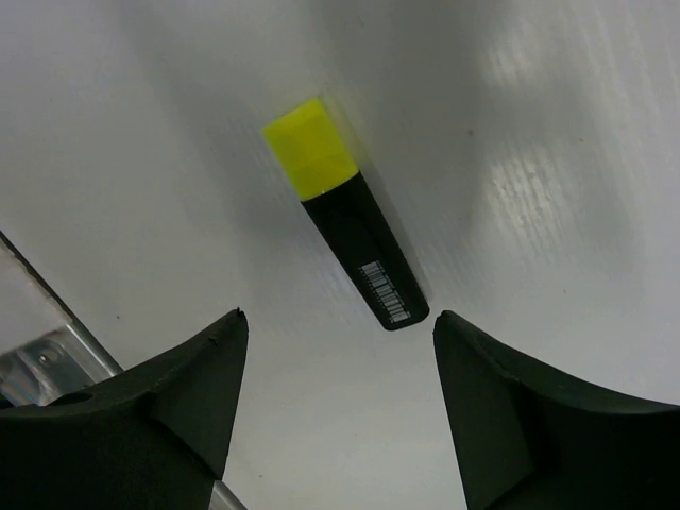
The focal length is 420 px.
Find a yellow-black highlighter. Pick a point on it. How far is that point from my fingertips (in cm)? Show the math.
Where the fingertips would meet: pixel (339, 321), depth ≈ 14.9 cm
Yellow-black highlighter: pixel (310, 149), depth ≈ 15.8 cm
Forward = object depth - fingertip depth = 15.8 - 14.9 = 0.9 cm
Right of the fingertips ≈ -1.1 cm
Down from the fingertips ≈ -6.3 cm
Straight-line distance = √(forward² + right² + down²) = √(0.9² + (-1.1)² + (-6.3)²) = 6.5 cm
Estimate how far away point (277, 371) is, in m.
0.233
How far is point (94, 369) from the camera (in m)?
0.253
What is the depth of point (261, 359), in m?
0.231
